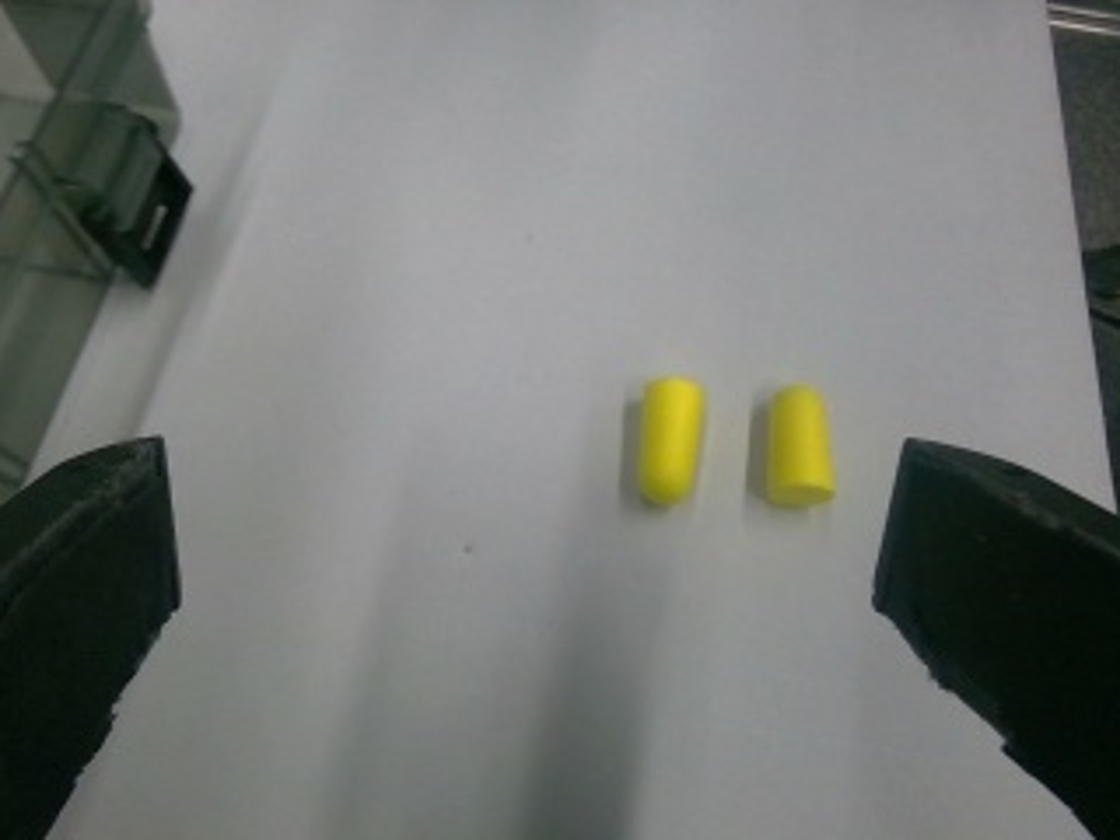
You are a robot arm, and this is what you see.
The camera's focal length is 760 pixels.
(1) Tell me how wide the small yellow foam cylinder @ (673, 418) is.
Solution: 11 mm
(2) Determine the length of the small yellow foam cylinder @ (673, 418).
Solution: 25 mm
